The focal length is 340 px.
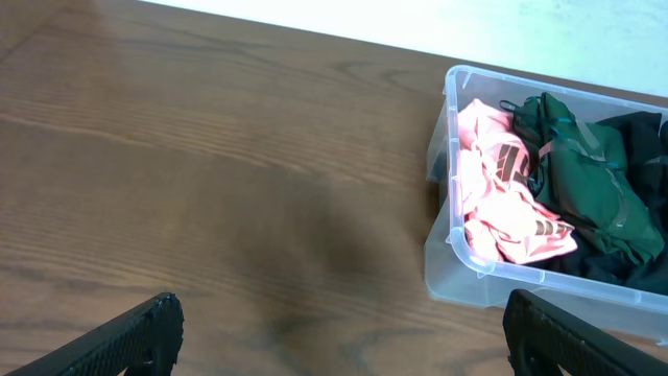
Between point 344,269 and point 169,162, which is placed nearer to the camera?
point 344,269

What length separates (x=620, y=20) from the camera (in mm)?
574

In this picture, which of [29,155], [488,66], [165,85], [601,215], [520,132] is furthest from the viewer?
[488,66]

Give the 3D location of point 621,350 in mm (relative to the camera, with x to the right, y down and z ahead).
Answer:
(51, 29, 61)

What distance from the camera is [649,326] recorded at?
361 millimetres

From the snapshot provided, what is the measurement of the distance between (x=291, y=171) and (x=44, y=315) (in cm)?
30.4

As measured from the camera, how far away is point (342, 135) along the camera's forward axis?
1.700 ft

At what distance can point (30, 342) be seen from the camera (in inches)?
12.53

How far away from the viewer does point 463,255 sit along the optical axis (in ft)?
0.91

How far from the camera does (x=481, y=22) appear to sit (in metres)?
0.60

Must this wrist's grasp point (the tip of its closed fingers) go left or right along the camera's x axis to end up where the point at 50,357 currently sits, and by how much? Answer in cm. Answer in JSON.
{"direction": "left", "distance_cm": 5.1}

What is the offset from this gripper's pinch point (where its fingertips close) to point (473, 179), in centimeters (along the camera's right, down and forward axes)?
(13.8, -4.3, 24.2)

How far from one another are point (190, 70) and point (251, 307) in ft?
1.35

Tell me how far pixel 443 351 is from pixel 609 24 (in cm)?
62.1

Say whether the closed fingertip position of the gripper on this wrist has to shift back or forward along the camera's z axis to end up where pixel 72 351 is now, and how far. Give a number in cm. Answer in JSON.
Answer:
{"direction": "back", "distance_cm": 3.3}

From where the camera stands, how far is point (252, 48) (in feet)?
2.02

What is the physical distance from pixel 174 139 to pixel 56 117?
0.559 feet

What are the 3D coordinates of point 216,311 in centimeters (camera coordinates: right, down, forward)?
(-12.5, 13.0, 35.4)

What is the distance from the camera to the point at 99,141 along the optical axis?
1.507ft

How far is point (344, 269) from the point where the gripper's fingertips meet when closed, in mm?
308

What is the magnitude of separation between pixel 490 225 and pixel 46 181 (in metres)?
0.52

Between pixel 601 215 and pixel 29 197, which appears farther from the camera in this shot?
pixel 29 197

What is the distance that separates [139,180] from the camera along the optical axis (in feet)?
1.42

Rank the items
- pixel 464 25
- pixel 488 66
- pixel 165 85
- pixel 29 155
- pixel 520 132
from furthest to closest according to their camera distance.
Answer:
1. pixel 488 66
2. pixel 464 25
3. pixel 165 85
4. pixel 29 155
5. pixel 520 132

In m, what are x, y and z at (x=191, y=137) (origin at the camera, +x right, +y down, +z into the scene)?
(-0.206, -0.072, 0.482)

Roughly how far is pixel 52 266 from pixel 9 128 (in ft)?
0.77

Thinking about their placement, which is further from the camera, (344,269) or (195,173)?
(195,173)
